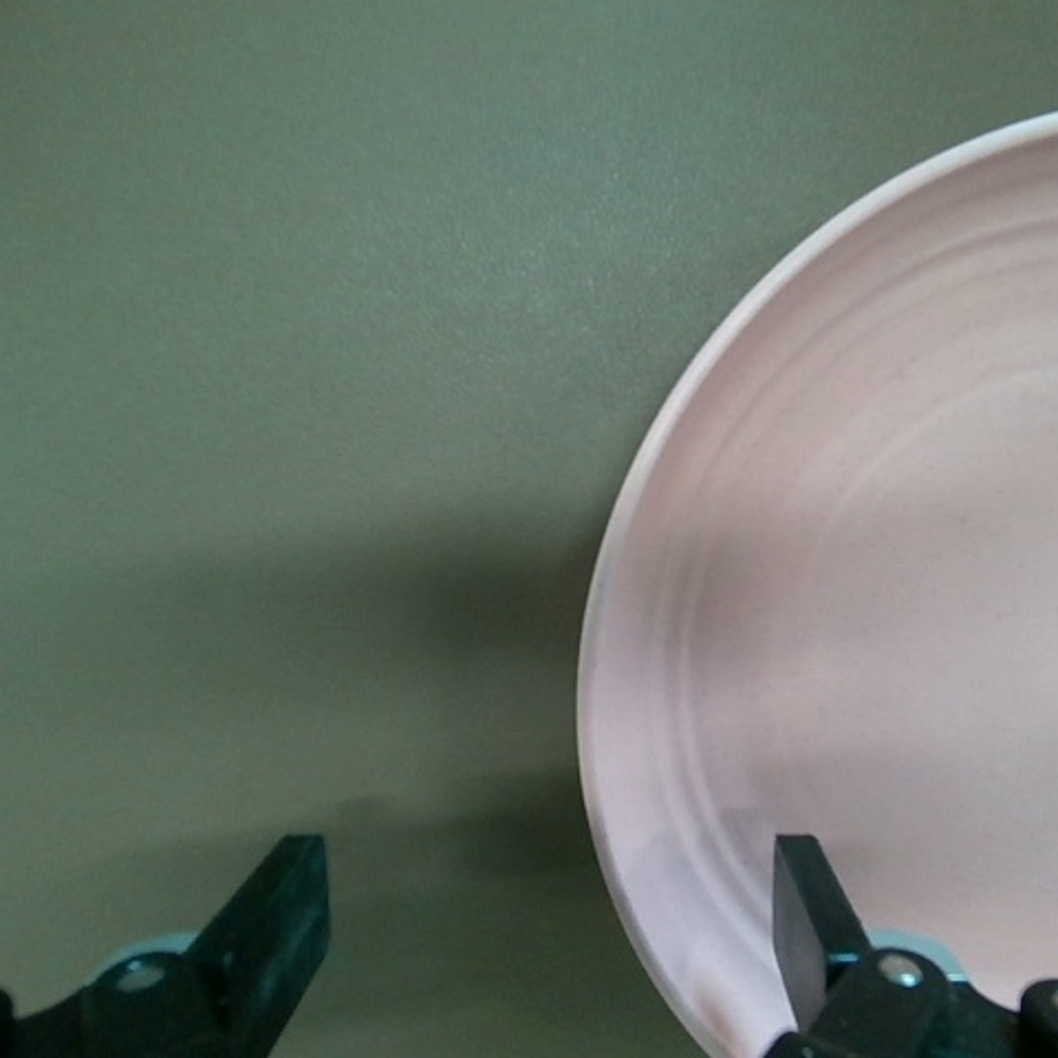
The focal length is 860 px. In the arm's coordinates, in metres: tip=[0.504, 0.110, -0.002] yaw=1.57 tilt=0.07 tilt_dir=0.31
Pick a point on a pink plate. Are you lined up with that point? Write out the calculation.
Pink plate: pixel (995, 594)
Spot straight below the gripper: (552, 841)
Gap right in the image ~ 0.088 m
Gap up in the image ~ 0.049 m
Image right, in the arm's axes = (cos(yaw), sin(yaw)) = (cos(1.57), sin(1.57)) = (0.001, 1.000)
Image up, in the arm's axes = (-sin(yaw), cos(yaw)) = (-1.000, 0.001)
Move = gap right * image right + gap up * image up = 0.088 * (0.001, 1.000) + 0.049 * (-1.000, 0.001) = (-0.049, 0.088) m
New position = tip + move = (0.504, 0.110) + (-0.049, 0.088) = (0.455, 0.198) m
Length of the move = sqrt((-0.049)**2 + 0.088**2) = 0.101 m
Lined up (within 0.02 m)? 0.101 >= 0.02, so no
